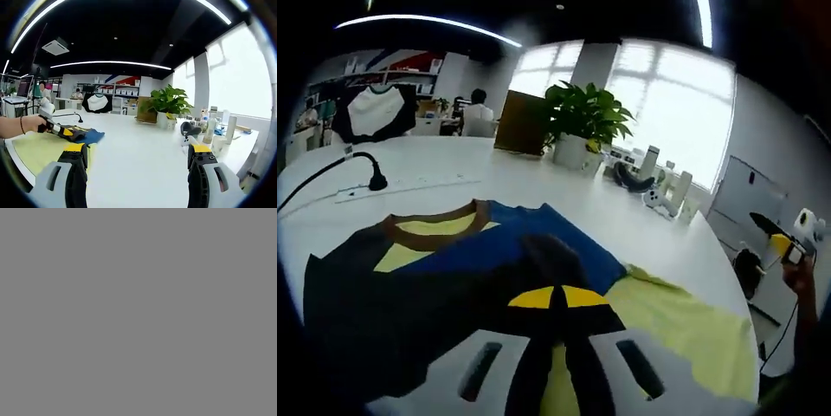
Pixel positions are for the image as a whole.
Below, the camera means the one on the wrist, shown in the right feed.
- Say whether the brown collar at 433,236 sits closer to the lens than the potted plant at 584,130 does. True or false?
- True.
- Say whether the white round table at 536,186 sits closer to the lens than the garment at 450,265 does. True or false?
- False.
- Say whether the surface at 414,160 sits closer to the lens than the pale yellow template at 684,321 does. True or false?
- False.
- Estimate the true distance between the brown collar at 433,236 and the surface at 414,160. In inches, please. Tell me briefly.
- The distance of the brown collar at 433,236 from the surface at 414,160 is about 13.0 in.
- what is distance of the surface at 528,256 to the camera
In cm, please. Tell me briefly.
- Looking through the camera, the surface at 528,256 is about 16.5 cm away.
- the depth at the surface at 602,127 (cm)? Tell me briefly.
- The camera is separated from the surface at 602,127 by 65.6 cm.
